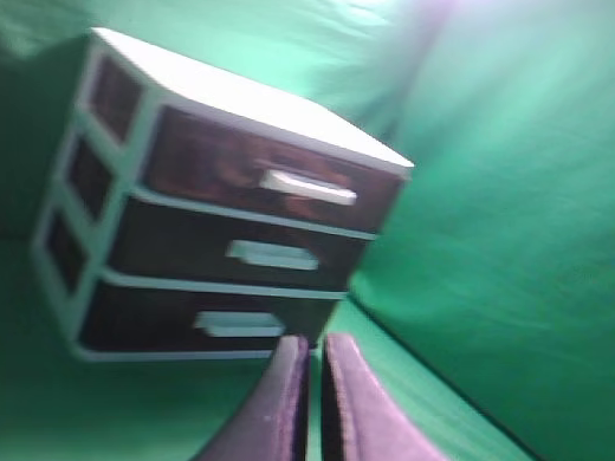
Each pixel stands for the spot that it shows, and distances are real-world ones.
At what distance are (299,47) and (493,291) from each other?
1.452 ft

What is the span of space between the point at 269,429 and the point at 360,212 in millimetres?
628

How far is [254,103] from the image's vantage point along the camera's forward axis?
648 millimetres

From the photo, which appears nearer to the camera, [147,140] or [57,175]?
[147,140]

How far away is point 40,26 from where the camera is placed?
0.612m

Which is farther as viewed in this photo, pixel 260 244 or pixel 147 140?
pixel 260 244

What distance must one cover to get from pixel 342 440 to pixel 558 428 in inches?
30.92

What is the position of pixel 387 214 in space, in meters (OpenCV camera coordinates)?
(0.100, -0.020, 0.730)

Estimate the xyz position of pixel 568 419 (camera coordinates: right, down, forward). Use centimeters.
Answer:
(33.3, 24.1, 75.1)

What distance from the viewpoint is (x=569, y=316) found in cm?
75.2

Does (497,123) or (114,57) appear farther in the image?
(497,123)

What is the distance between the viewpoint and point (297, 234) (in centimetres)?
67.0

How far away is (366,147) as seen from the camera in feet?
2.303

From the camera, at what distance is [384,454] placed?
0.076 m

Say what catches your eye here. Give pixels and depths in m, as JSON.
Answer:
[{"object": "drawer", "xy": [214, 166], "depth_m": 0.567}]

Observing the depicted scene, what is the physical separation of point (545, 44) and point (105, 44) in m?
0.562

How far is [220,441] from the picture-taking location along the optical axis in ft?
0.263

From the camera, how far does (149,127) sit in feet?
1.705
